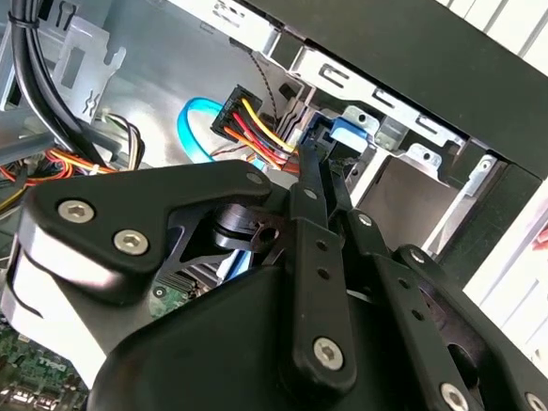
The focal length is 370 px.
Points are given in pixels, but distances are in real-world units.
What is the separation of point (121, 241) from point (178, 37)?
0.881 ft

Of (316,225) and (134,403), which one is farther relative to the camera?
(316,225)

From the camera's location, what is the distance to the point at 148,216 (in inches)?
3.19

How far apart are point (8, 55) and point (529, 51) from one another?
0.38 metres

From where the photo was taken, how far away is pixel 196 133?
321 mm

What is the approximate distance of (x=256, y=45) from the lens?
0.14m

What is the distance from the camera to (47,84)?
189 millimetres

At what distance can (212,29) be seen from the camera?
0.966 ft

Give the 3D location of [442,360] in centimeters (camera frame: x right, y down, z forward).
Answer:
(3.3, 3.1, 7.3)

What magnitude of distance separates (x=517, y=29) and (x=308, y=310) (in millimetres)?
350

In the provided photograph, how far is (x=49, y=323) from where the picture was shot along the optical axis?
0.08 meters

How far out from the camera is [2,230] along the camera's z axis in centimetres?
33.5

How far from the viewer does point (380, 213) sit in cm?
28.8

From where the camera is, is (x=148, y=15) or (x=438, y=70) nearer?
(x=438, y=70)

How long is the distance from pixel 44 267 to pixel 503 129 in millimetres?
168

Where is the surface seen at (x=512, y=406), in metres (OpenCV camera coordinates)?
(0.050, 0.042, 0.076)

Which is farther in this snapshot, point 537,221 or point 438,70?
point 537,221

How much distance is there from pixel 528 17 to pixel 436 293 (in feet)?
1.04

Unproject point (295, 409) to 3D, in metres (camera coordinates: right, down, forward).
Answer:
(0.004, 0.033, 0.061)

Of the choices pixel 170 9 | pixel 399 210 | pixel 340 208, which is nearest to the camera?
pixel 340 208

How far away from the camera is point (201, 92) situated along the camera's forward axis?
310 mm

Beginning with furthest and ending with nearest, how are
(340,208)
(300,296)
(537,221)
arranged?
(537,221) > (340,208) > (300,296)

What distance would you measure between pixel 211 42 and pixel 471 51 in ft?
0.70
